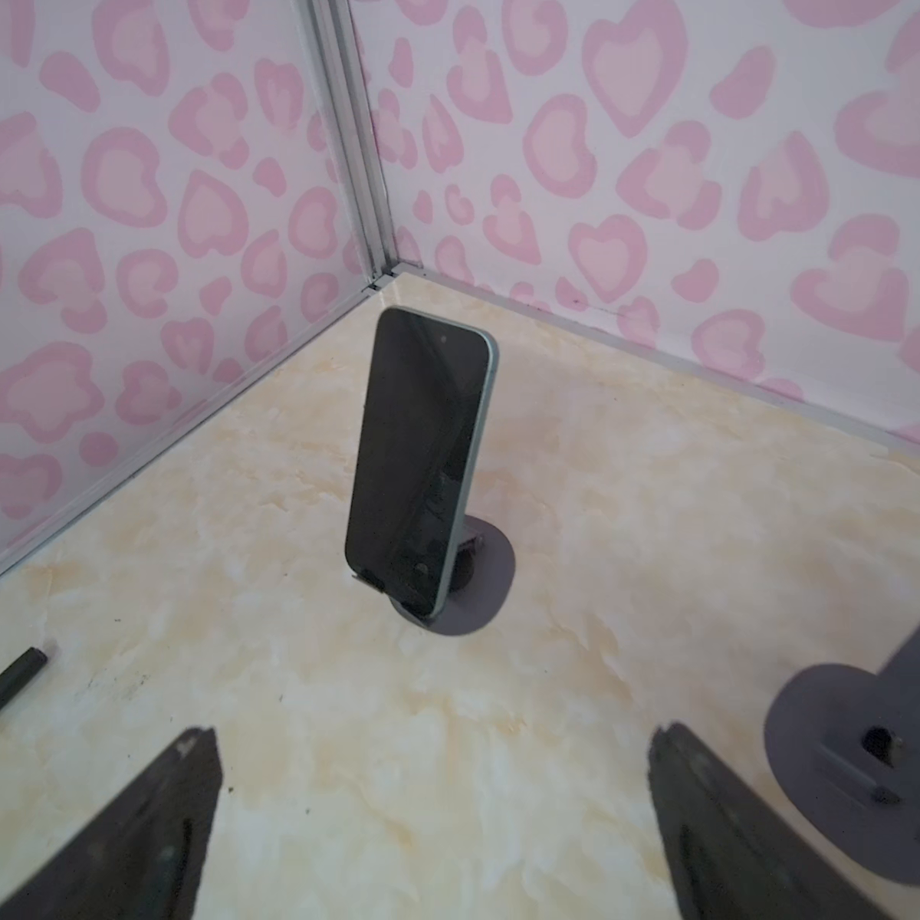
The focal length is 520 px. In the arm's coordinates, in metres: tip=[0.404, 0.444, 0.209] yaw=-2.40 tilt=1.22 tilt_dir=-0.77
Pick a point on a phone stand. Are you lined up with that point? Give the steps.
Phone stand: at (474, 593)
Where the gripper would land if lowered straight down: (502, 890)
Gap right in the picture ≈ -0.005 m
Gap up in the picture ≈ 0.141 m
Picture right, in the arm's axes = (cos(yaw), sin(yaw)) = (cos(-2.40), sin(-2.40)) = (-0.737, -0.675)
Picture up, in the arm's axes = (-sin(yaw), cos(yaw)) = (0.675, -0.737)
Move = gap right · picture right + gap up · picture up = -0.005 · (-0.737, -0.675) + 0.141 · (0.675, -0.737) = (0.099, -0.101) m
New position = tip + move = (0.404, 0.444) + (0.099, -0.101) = (0.503, 0.343) m
Distance to move = √(0.099² + (-0.101)²) = 0.141 m
Lined up (within 0.02 m)? 0.141 ≥ 0.02, so no
